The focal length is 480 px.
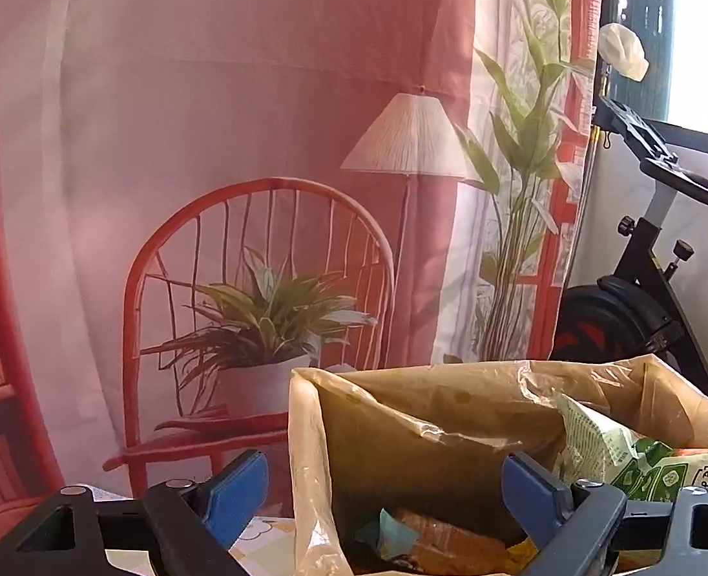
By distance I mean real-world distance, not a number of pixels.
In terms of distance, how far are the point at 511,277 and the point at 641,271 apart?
1.517 ft

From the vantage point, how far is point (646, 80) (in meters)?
1.367

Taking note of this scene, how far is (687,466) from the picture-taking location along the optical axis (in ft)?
0.694

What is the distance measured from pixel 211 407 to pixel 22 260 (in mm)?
324

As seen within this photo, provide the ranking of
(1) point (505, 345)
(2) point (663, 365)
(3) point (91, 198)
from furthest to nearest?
(1) point (505, 345)
(3) point (91, 198)
(2) point (663, 365)

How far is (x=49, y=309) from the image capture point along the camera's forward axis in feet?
1.528

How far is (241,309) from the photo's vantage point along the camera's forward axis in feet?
2.009

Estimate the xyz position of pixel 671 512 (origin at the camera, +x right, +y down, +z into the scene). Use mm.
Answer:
(64, 44, 74)

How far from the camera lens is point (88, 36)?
1.324 feet

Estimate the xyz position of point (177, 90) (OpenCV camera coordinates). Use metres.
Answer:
(-0.196, -0.222, 0.481)

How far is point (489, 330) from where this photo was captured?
938 mm

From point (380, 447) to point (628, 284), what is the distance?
1.062 m

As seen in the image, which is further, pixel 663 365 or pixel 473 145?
pixel 473 145

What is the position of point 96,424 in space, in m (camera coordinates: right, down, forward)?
(-0.332, 0.164, 0.538)

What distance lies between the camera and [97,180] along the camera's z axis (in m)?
0.462

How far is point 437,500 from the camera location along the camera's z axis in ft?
1.121

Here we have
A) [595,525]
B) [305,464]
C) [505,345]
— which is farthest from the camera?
[505,345]

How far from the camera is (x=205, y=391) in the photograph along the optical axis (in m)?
0.618

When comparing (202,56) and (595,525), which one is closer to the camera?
(595,525)

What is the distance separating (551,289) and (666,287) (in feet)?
1.154

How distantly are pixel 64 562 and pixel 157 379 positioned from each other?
0.559m

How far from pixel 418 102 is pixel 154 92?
0.368 metres

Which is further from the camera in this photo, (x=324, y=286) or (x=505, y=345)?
(x=505, y=345)
